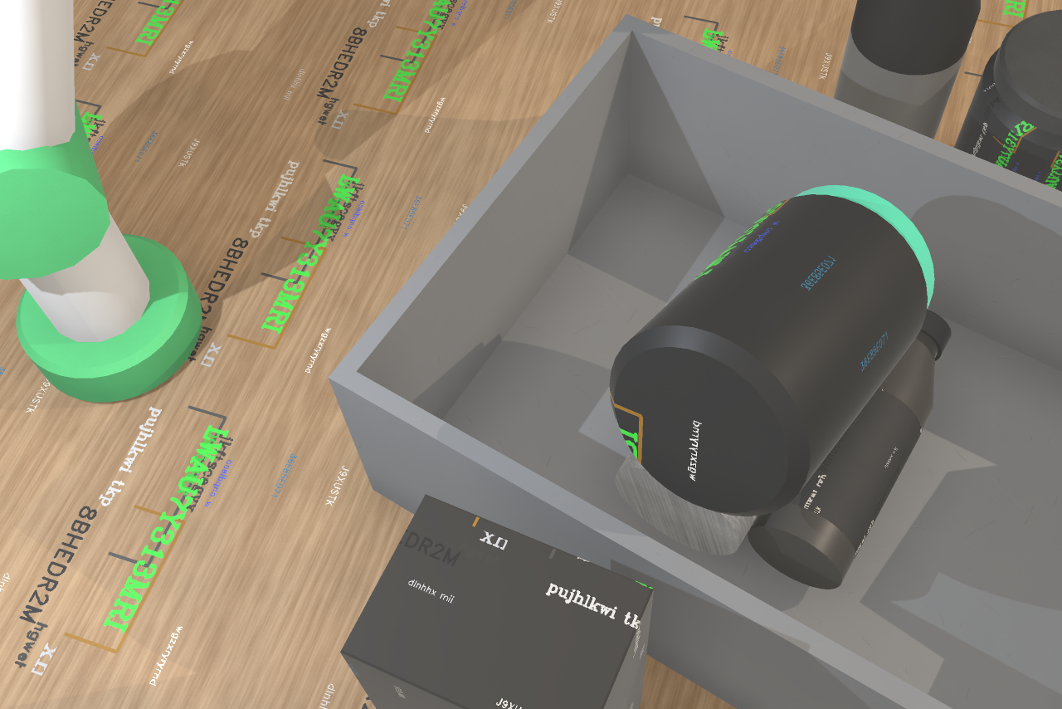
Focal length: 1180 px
| point-to-point distance the jar at (773, 350)–the bottle at (854, 473) | 14.8 centimetres. |
| range to the jar at (773, 350) | 44.0 centimetres. |
| the surface at (634, 218) depth value | 70.4 centimetres. |
| the bottle at (854, 473) depth (from camera) | 56.0 centimetres. |
| true distance the surface at (9, 48) to the surface at (634, 218) | 35.8 centimetres. |
| farther-by the surface at (224, 42) vs the surface at (9, 48) | 32.7 centimetres. |
| the surface at (1043, 162) depth value | 59.7 centimetres. |
| straight-line distance the surface at (224, 42) to the surface at (1043, 162) | 52.3 centimetres. |
